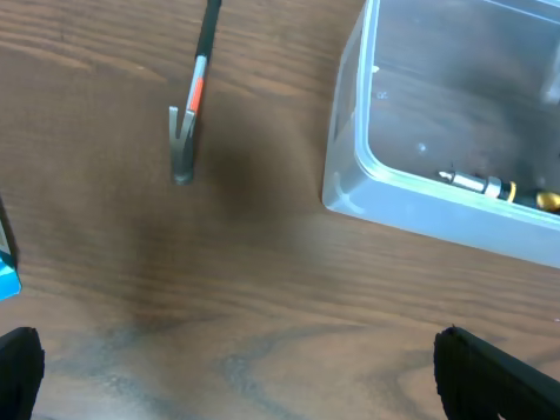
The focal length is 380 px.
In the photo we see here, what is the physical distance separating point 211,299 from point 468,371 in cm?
20.1

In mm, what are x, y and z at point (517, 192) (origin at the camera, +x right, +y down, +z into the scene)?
(210, -16, 353)

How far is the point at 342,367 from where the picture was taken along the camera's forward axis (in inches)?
10.65

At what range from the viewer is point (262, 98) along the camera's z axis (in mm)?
325

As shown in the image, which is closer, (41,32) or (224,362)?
(224,362)

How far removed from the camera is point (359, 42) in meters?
0.26

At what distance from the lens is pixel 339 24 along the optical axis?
1.220ft

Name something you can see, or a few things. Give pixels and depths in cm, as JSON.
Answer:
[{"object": "screwdriver", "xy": [479, 184], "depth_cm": 33.9}, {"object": "container", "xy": [346, 174], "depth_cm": 25.7}]

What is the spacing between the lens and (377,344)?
28.2 cm

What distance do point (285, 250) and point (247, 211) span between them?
0.04m

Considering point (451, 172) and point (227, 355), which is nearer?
point (227, 355)

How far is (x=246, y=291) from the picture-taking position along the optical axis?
0.27 m

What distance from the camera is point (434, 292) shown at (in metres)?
0.31

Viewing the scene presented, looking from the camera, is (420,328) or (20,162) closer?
(20,162)

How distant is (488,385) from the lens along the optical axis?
0.260ft

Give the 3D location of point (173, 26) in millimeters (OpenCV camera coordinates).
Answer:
(-94, -161, 327)

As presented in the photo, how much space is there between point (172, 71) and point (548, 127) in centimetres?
36.1

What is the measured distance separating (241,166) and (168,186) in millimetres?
59
